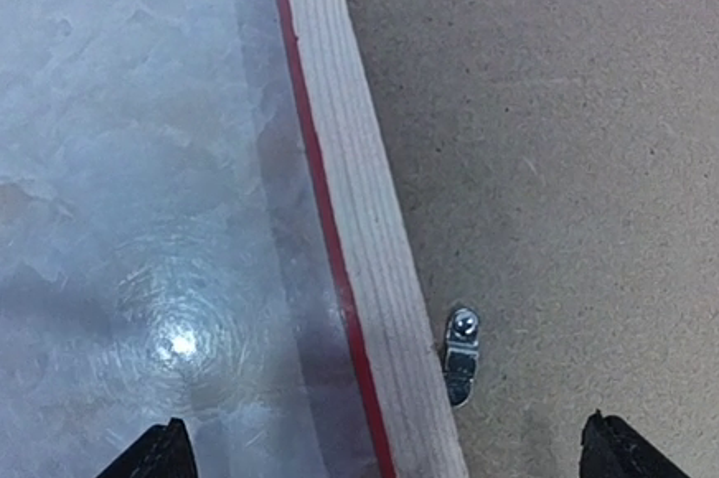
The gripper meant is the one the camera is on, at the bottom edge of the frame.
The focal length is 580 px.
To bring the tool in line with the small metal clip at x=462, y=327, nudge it right.
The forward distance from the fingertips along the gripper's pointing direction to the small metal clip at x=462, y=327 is 4.2 cm.
